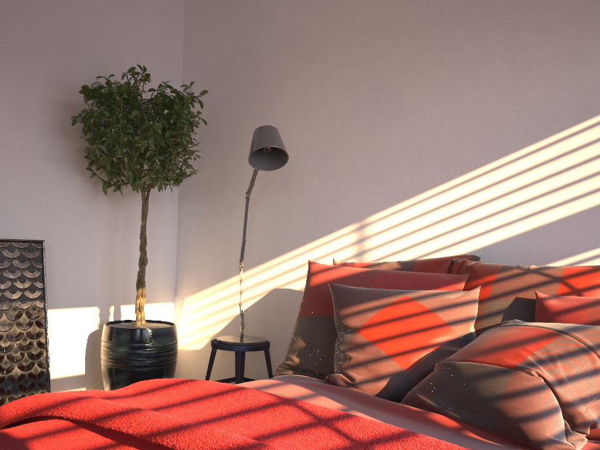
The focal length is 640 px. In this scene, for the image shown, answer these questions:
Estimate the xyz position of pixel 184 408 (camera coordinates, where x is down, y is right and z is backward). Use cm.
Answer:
(50, -32, -172)

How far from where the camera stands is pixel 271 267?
385 cm

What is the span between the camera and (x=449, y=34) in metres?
3.21

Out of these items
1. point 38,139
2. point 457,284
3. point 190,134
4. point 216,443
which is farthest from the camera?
point 190,134

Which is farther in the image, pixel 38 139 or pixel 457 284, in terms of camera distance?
pixel 38 139

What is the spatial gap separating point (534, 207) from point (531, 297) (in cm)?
55

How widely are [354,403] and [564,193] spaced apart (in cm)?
141

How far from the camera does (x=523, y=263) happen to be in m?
2.91

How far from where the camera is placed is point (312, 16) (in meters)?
3.75

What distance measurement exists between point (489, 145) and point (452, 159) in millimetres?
192

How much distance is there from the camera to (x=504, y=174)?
299cm

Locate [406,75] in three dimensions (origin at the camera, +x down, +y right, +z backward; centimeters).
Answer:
(-76, 54, -335)

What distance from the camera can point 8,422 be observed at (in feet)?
5.81

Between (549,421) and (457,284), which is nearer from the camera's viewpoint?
(549,421)

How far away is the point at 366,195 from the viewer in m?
3.46

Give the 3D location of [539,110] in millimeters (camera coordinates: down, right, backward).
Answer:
(-507, 1060, -2909)

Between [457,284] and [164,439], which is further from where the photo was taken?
[457,284]

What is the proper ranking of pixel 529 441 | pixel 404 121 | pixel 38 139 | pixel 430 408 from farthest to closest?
pixel 38 139 → pixel 404 121 → pixel 430 408 → pixel 529 441

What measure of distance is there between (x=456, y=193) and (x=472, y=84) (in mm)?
514

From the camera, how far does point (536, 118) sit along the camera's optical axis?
2916 mm

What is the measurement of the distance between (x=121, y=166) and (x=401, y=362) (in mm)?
2469

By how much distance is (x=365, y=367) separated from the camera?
2.31 meters

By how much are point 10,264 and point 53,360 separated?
695 mm
